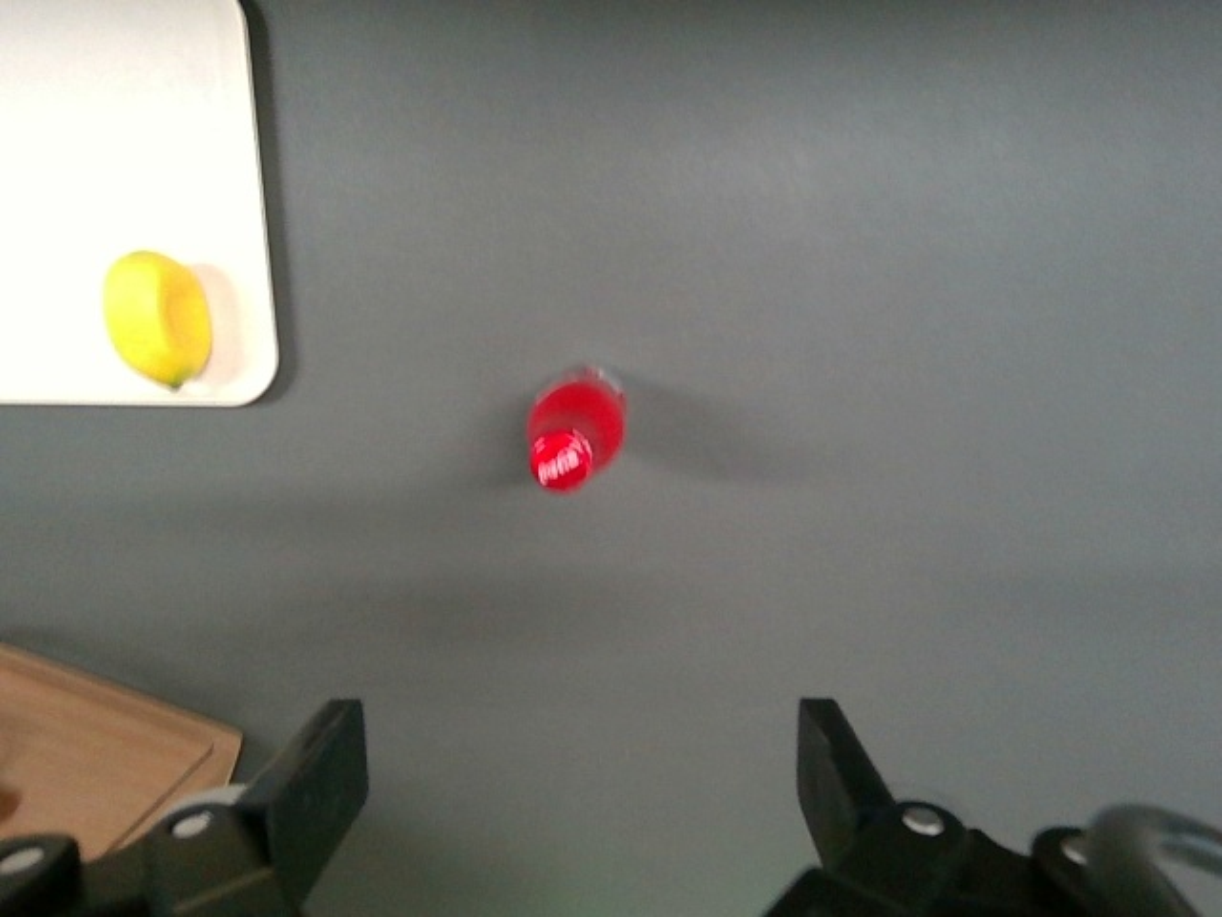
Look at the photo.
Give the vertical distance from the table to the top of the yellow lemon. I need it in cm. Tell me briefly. It reaches 4.4 cm.
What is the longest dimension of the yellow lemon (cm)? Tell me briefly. About 8.4 cm.
